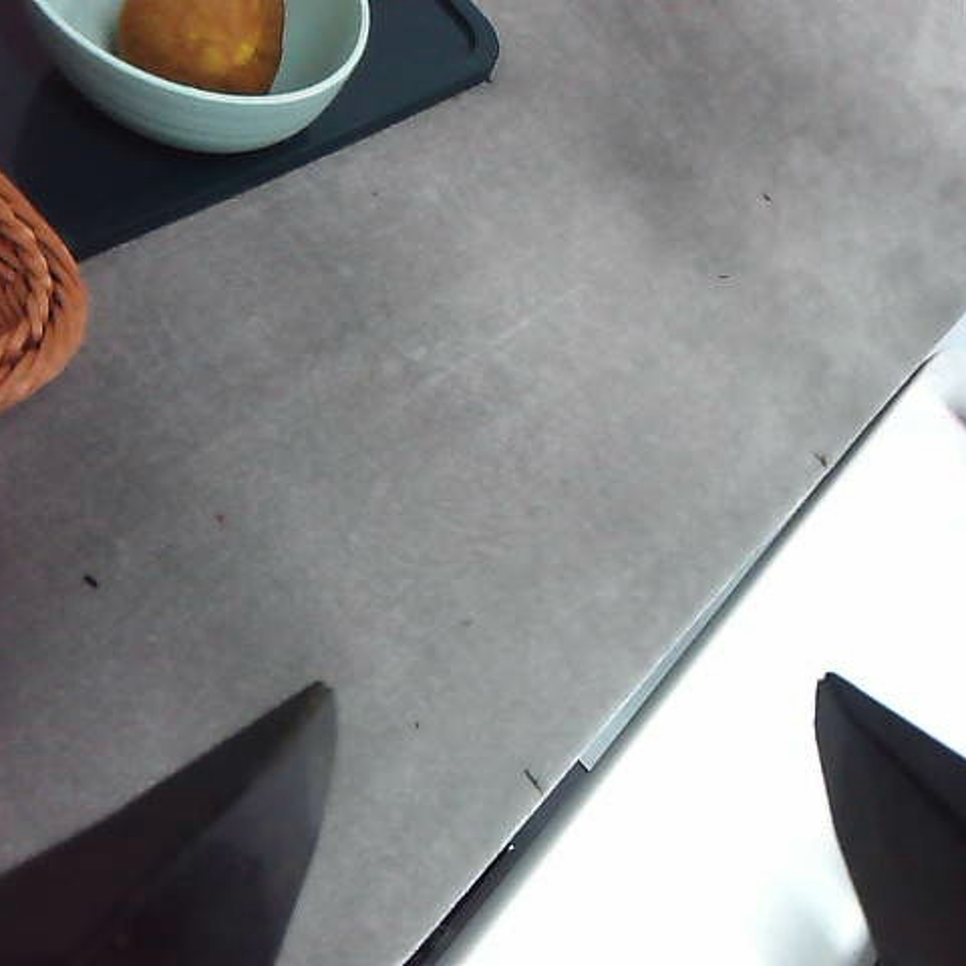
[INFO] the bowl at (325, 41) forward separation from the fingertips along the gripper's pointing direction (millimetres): 296
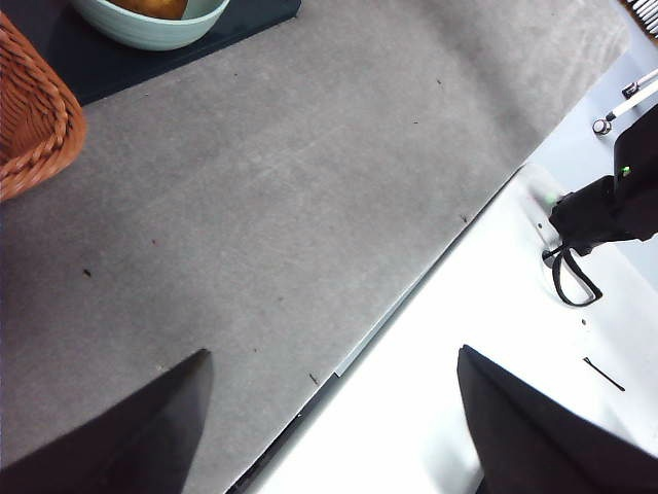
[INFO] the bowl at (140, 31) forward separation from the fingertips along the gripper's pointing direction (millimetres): 246
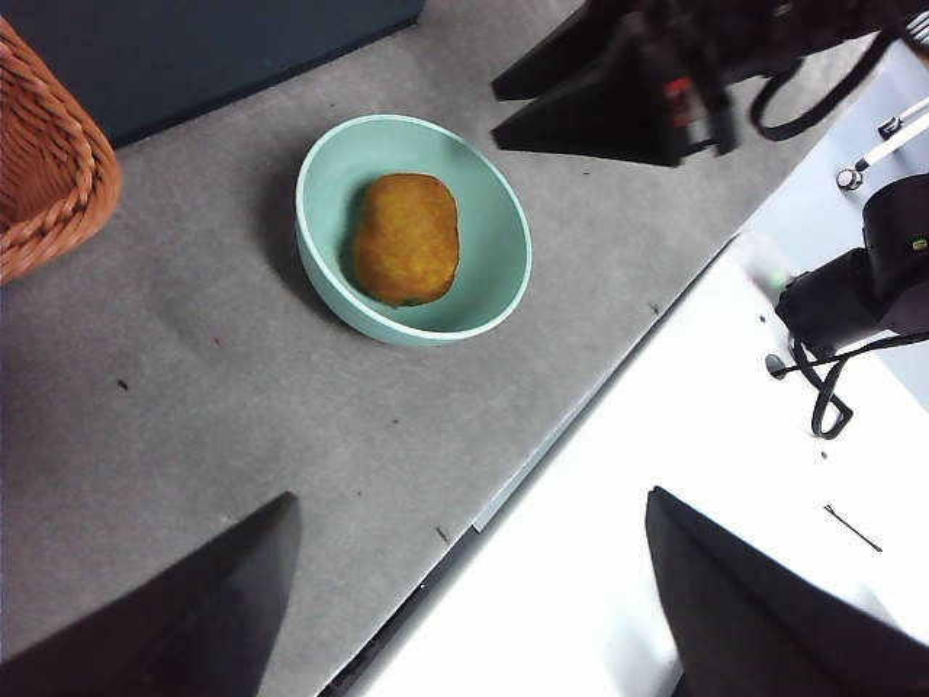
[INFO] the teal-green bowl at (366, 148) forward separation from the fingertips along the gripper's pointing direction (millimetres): 247
